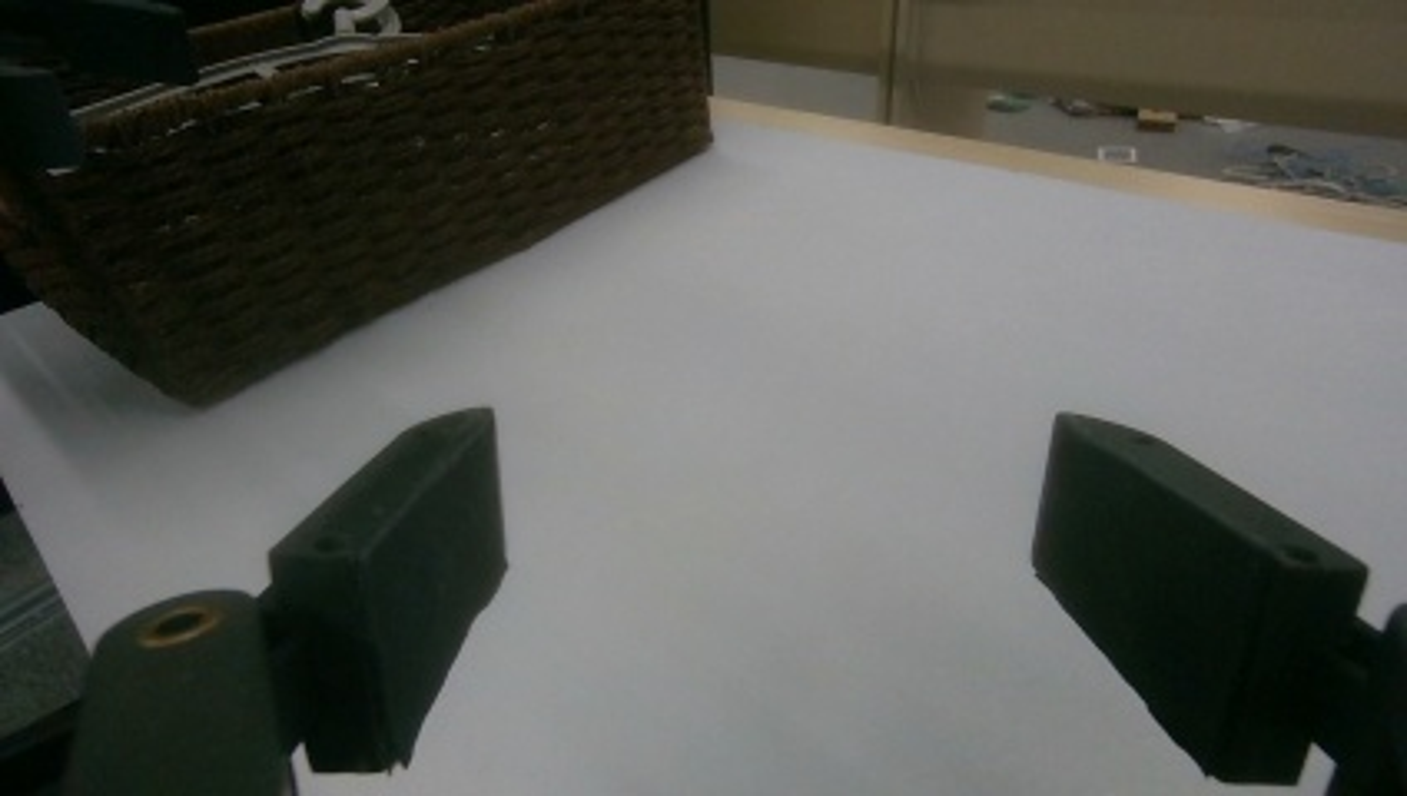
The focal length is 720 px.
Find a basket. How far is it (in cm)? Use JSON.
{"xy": [277, 203], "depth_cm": 31.8}
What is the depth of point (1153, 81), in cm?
135.8
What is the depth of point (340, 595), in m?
0.066
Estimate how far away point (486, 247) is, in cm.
40.3
